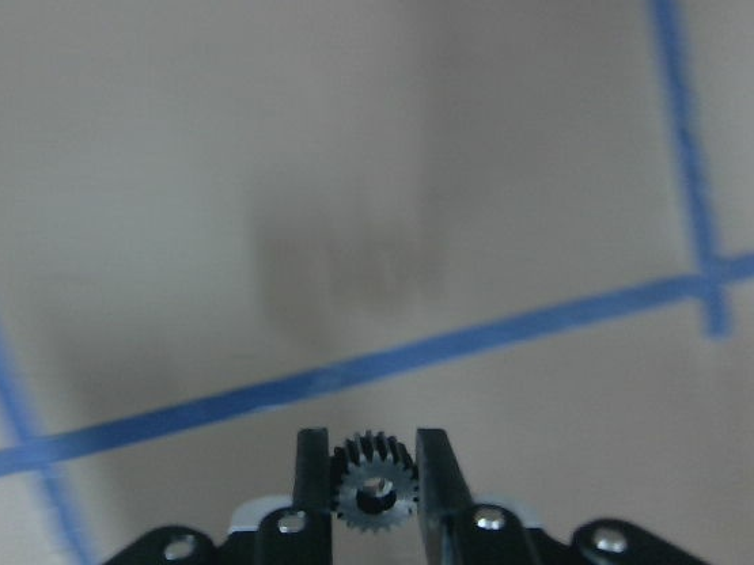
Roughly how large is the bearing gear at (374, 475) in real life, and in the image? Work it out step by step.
Physical size ~ 2.1 cm
Edges: (373, 435), (377, 529)
Size in pixels = sqrt((377 - 373)**2 + (529 - 435)**2) = 94 px
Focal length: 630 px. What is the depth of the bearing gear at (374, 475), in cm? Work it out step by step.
Distance = focal length * physical size / size in pixels = 630 * 2.1 / 94 = 14.1 cm
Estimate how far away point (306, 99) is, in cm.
20.1
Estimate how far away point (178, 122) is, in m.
0.20
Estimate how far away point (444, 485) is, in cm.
12.6
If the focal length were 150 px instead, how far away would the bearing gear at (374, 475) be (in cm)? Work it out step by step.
Distance = focal length * physical size / size in pixels = 150 * 2.1 / 94 = 3.4 cm
